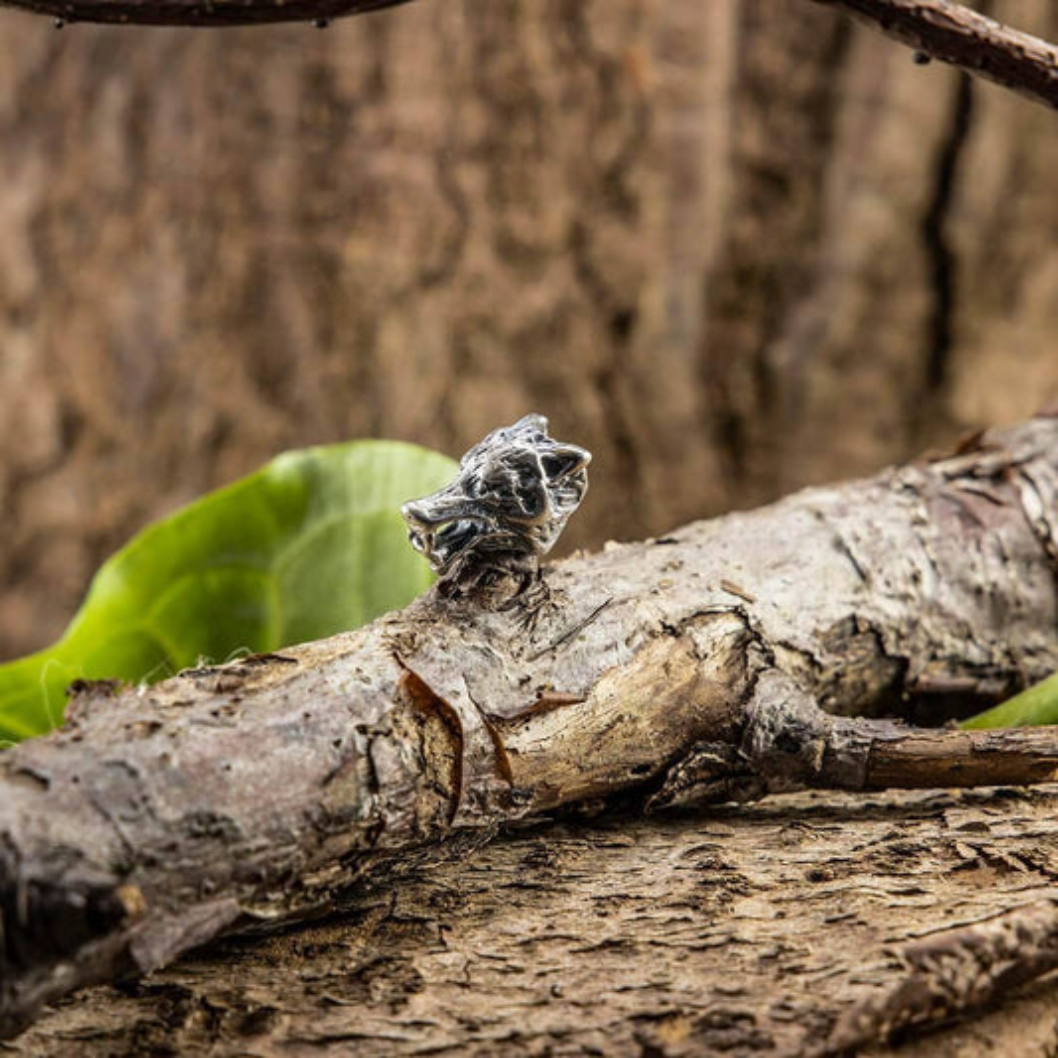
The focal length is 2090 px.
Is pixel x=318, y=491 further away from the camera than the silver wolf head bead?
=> Yes.
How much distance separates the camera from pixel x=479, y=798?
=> From the look of it, pixel x=479, y=798 is 174 mm from the camera.
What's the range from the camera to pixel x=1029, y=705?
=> The estimated depth of pixel x=1029, y=705 from the camera is 205 mm.
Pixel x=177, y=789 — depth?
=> The camera depth at pixel x=177, y=789 is 157 mm.
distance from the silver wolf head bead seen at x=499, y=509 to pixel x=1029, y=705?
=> The distance from the silver wolf head bead seen at x=499, y=509 to pixel x=1029, y=705 is 62 mm.
